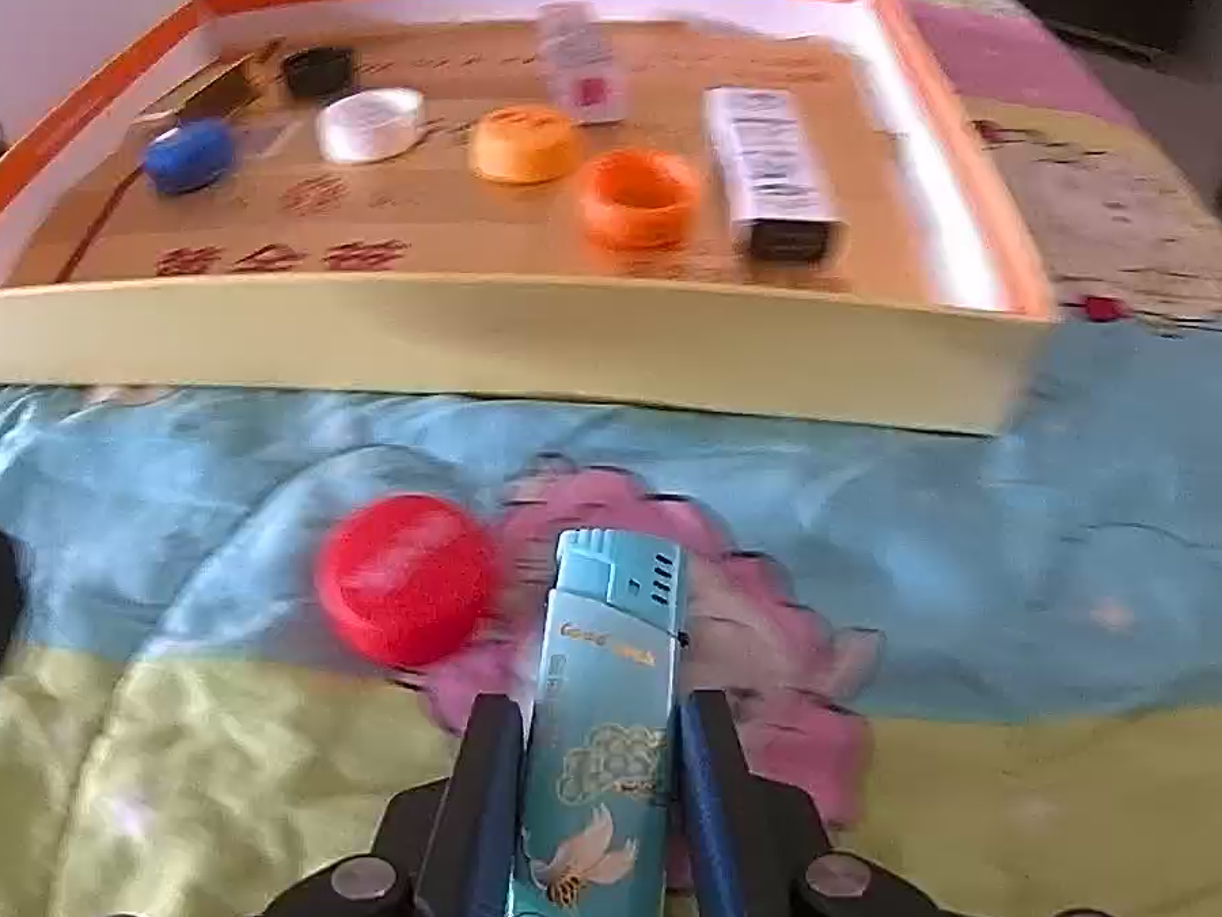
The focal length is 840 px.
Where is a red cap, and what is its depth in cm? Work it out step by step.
Pixel: (405, 573)
Opposite edges: (344, 641), (469, 516)
Size in pixels = sqrt((469 - 344)**2 + (641 - 516)**2) = 177 px
True size ~ 3.1 cm
Distance from the camera = focal length * true size / size in pixels = 840 * 3.1 / 177 = 14.7 cm
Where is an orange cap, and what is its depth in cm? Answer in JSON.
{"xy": [638, 193], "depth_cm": 21.3}
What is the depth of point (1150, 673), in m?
0.134
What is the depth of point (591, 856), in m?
0.104
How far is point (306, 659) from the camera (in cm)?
13.8
